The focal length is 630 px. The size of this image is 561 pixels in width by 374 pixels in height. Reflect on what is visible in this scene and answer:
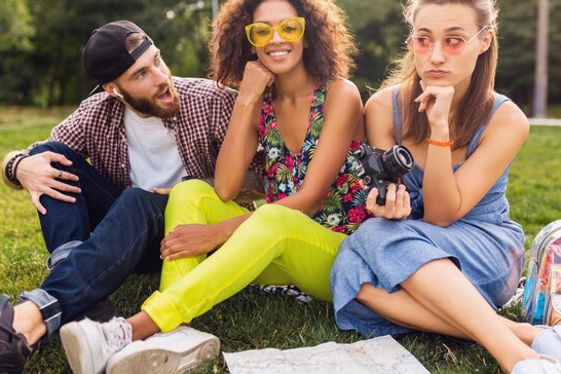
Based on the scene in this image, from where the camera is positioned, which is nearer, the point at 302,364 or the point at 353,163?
the point at 302,364

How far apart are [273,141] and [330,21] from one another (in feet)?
2.11

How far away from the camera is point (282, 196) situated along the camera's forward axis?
10.0 ft

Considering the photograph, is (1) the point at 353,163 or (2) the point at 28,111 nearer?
(1) the point at 353,163

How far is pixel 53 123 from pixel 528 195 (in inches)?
471

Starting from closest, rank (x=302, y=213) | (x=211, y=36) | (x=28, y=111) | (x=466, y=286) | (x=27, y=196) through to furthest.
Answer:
(x=466, y=286)
(x=302, y=213)
(x=211, y=36)
(x=27, y=196)
(x=28, y=111)

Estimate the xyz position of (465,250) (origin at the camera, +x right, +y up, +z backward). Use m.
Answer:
(0.71, -0.24, -2.45)

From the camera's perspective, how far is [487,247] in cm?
252

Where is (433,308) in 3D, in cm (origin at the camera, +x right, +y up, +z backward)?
(55, -44, -228)

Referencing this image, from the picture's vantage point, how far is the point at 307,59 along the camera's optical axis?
3.06 meters

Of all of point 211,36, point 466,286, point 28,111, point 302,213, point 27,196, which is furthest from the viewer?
point 28,111

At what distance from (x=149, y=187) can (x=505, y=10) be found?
25471 millimetres

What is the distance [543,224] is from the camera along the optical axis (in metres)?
4.77

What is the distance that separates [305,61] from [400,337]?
1367mm

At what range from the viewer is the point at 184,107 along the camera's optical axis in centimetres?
315

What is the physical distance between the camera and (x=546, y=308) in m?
2.50

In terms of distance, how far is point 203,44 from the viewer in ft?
97.8

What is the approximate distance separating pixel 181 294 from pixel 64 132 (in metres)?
1.37

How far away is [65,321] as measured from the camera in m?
2.28

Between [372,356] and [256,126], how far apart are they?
1311 mm

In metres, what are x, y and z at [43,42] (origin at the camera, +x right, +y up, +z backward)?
(-10.90, 6.64, -28.97)

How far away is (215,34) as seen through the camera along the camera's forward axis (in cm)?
323

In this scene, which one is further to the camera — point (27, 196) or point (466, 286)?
point (27, 196)
